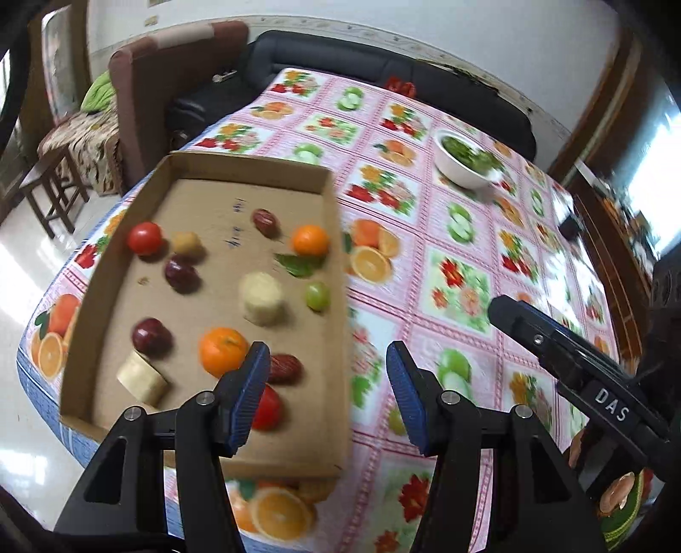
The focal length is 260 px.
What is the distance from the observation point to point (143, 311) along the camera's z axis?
0.602ft

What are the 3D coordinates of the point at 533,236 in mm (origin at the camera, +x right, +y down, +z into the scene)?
(393, -82, 384)

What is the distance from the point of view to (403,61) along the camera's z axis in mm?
1054

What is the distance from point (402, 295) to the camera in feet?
0.847

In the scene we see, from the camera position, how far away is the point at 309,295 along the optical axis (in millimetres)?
217

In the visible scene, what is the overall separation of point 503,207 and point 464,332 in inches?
12.68

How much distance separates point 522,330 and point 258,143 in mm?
403

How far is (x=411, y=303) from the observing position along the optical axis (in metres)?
0.255

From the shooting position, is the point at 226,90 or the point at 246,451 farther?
the point at 226,90

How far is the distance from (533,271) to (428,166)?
26.2 centimetres

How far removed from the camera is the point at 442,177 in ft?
1.339

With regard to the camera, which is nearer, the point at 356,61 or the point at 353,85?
the point at 353,85

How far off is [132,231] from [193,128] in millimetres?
1189

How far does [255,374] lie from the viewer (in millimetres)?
94

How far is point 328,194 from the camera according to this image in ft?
0.945

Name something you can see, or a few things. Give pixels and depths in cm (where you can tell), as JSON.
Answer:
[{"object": "dark sofa", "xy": [340, 55], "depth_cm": 107.1}, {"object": "brown armchair", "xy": [170, 64]}, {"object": "green grape", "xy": [317, 295], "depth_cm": 21.6}, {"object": "small tan fruit", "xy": [186, 243], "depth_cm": 20.5}, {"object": "shallow cardboard tray", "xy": [204, 168], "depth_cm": 27.4}, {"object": "fruit-print pink tablecloth", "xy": [425, 255], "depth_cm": 29.7}]

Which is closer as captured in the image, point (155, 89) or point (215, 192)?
point (215, 192)

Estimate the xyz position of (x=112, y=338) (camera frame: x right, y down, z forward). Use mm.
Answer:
(-182, 50, 163)
